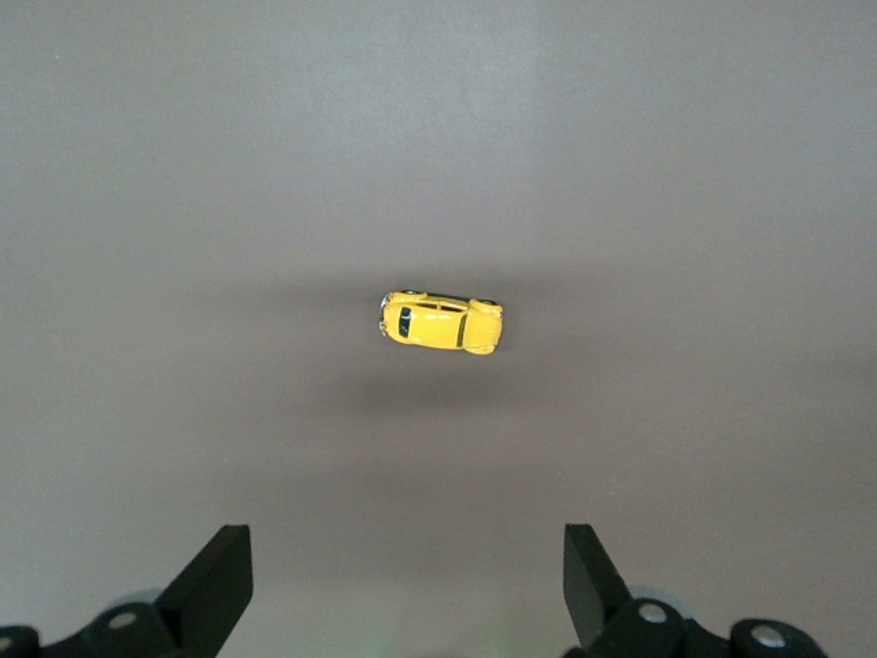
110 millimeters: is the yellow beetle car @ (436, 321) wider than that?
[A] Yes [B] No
B
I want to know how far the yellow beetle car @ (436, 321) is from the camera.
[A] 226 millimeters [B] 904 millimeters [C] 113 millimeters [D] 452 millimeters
D
